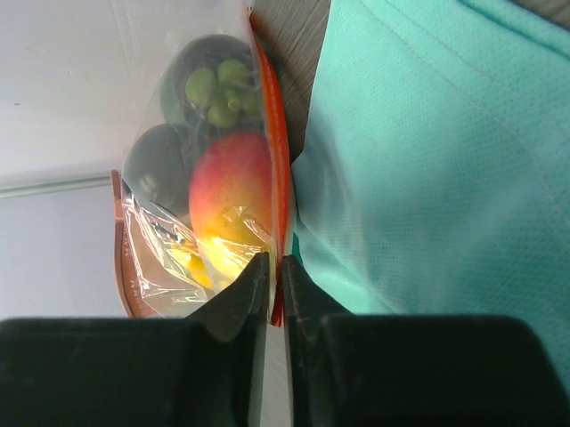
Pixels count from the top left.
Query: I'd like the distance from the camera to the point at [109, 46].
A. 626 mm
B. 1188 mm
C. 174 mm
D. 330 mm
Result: D
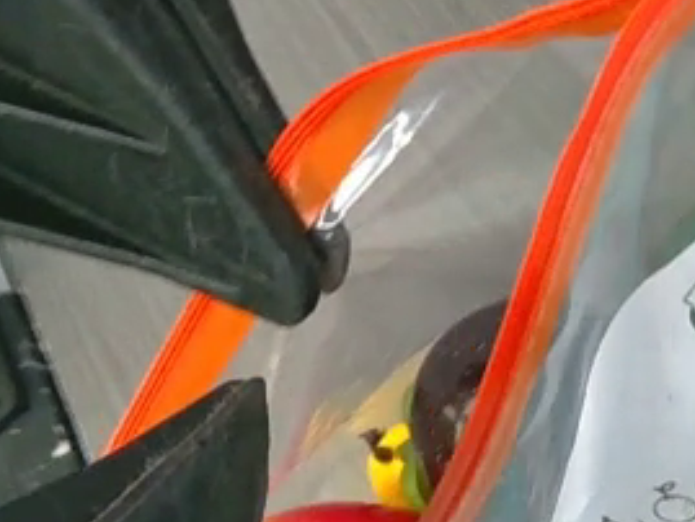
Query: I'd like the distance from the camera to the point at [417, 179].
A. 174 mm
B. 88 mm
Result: A
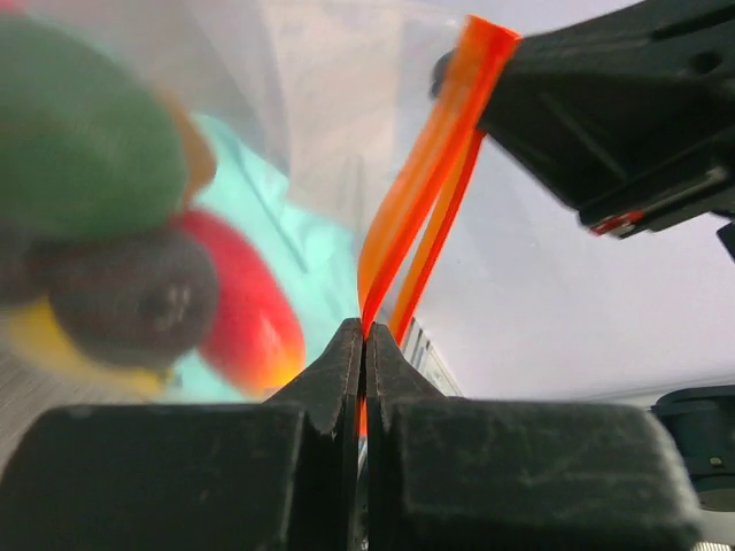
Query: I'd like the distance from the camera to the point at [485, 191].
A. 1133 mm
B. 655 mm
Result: B
